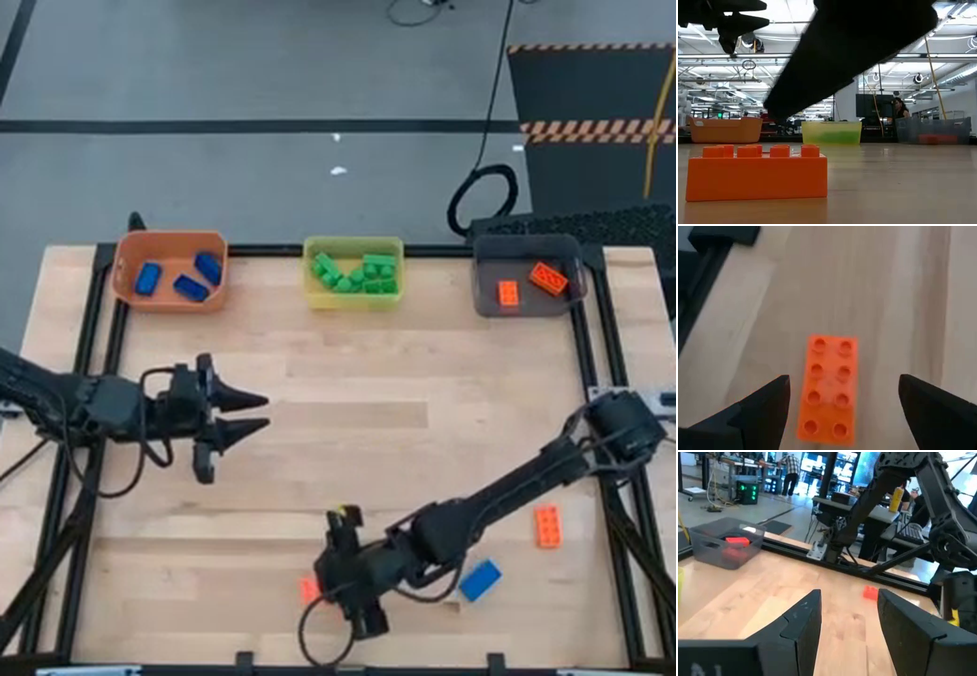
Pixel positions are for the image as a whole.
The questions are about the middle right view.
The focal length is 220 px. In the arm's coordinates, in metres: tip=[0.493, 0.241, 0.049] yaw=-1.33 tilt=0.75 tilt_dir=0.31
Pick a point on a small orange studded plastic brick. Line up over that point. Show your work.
Small orange studded plastic brick: at (830, 389)
Spot straight below the gripper: (843, 390)
Offset right in the image ≈ -0.008 m
Offset up in the image ≈ 0.001 m
Image right, in the arm's axes = (cos(yaw), sin(yaw)) = (cos(-1.33), sin(-1.33)) = (0.238, -0.971)
Image up, in the arm's axes = (-sin(yaw), cos(yaw)) = (0.971, 0.238)
Move = offset right * image right + offset up * image up = -0.008 * (0.238, -0.971) + 0.001 * (0.971, 0.238) = (-0.001, 0.008) m
Goal = tip + move = (0.493, 0.241) + (-0.001, 0.008) = (0.492, 0.249) m
Distance to move = sqrt((-0.001)^2 + 0.008^2) = 0.008 m
Already lined up (within 0.02 m)? 0.008 < 0.02, so yes
